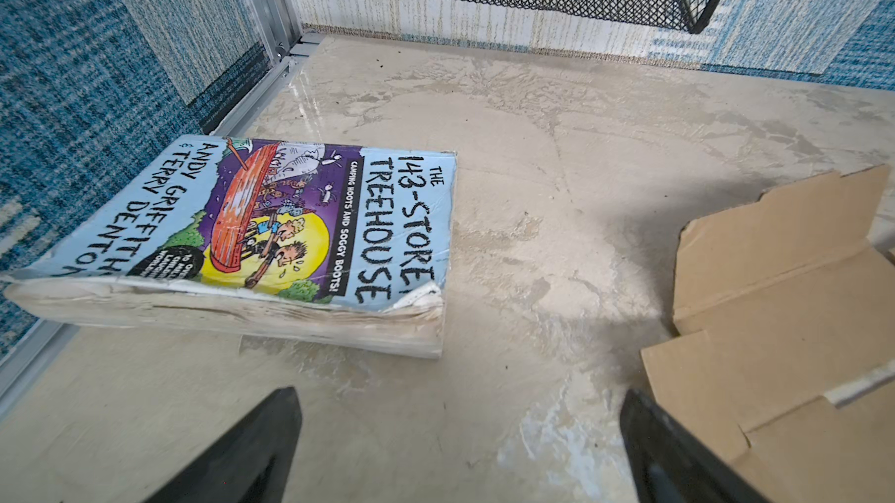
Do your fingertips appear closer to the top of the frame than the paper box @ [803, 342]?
no
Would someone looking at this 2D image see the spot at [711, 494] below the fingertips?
yes
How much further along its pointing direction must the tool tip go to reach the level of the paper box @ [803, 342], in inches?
2.7in
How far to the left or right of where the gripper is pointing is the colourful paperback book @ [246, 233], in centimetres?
11.0cm to the left
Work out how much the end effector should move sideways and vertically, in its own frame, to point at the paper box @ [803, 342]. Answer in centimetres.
19.1cm to the right and 5.0cm down
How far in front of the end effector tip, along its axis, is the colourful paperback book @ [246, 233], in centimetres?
9.6cm
